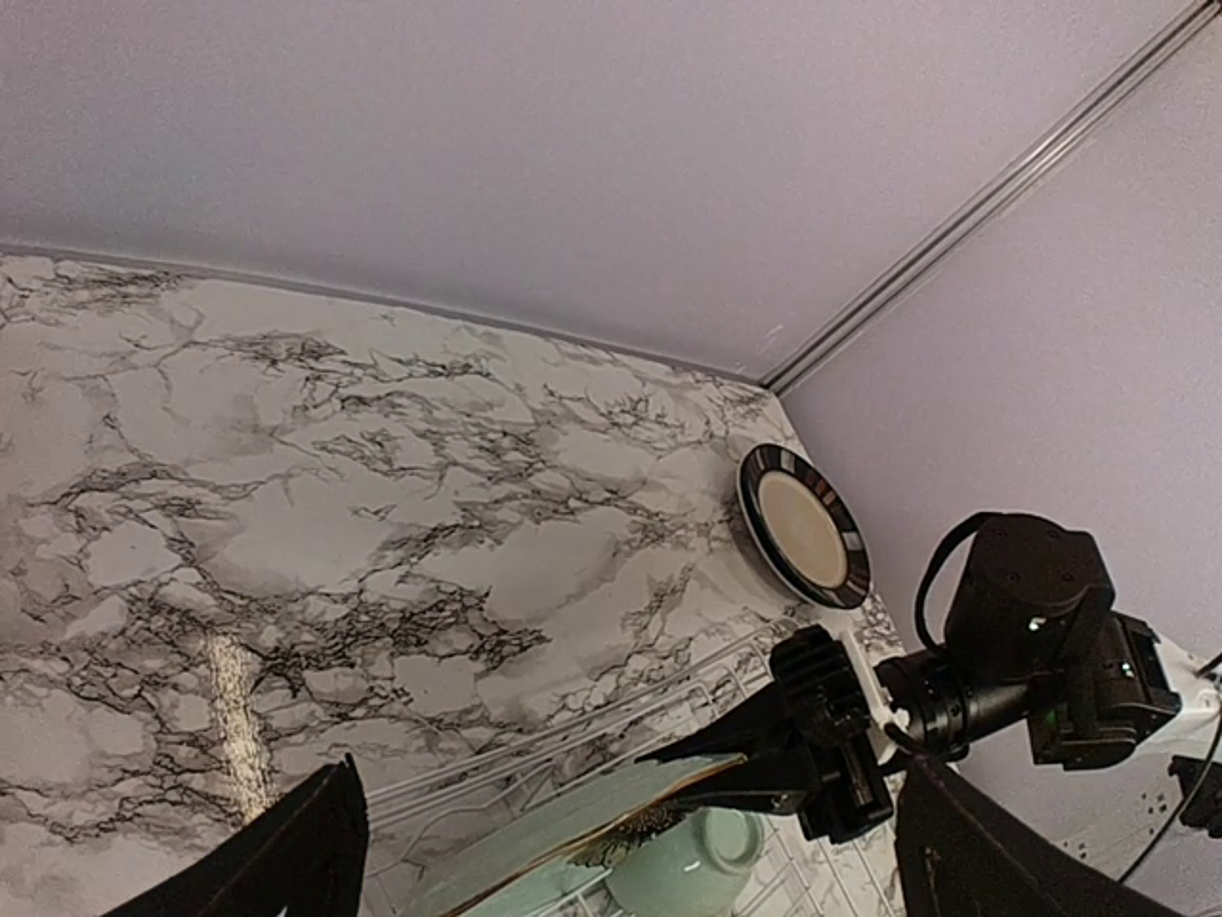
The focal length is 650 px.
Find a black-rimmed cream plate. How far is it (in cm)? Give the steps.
Position in the image: (804, 530)
Opposite edges: (754, 447), (851, 607)
Apparent size = sqrt((851 - 754)^2 + (607 - 447)^2) = 187 px
Actual size: about 21.7 cm
Depth = focal length * actual size / apparent size = 650 * 21.7 / 187 = 75.4 cm
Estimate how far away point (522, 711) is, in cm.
40.8
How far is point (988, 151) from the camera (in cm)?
67.2
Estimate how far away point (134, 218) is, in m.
0.373
